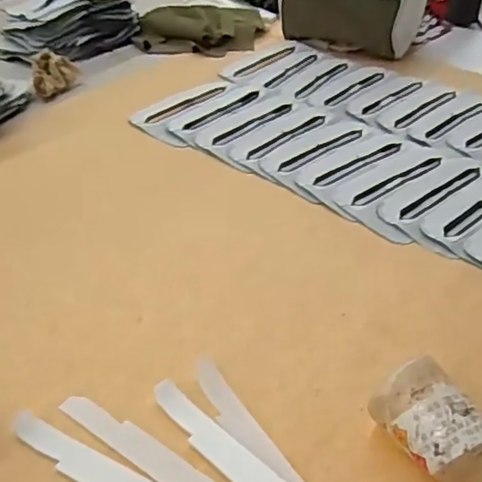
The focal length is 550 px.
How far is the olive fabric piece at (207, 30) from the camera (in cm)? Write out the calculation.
Edges: (138, 24), (264, 31)
True size ≈ 23.4 cm
Size in pixels = √((264 − 138)² + (31 − 24)²) = 126 px
Distance from the camera = focal length × true size / size in pixels = 550 × 23.4 / 126 = 102.1 cm
